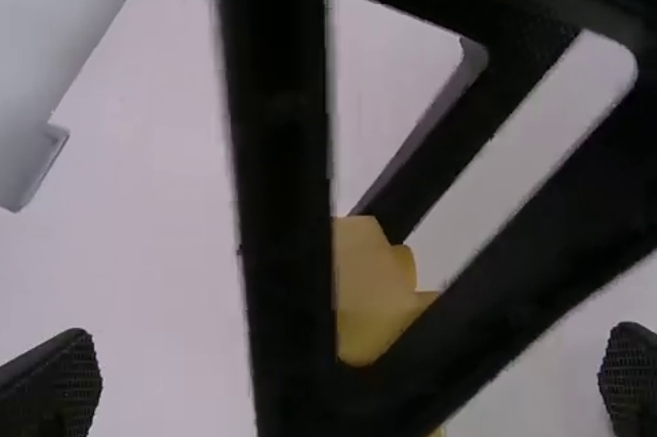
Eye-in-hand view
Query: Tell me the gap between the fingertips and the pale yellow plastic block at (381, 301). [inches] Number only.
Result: 1.4
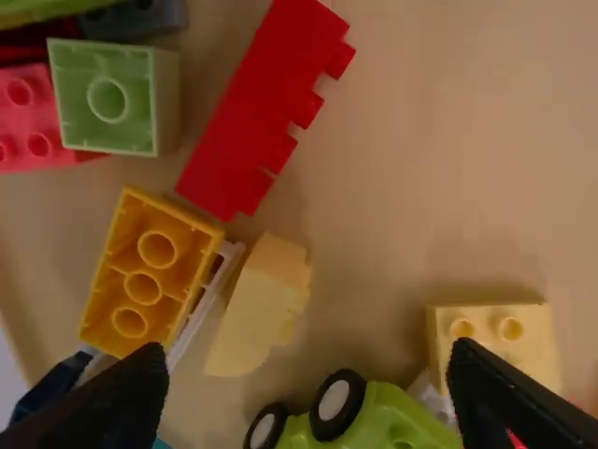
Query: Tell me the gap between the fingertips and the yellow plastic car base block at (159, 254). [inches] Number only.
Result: 2.5
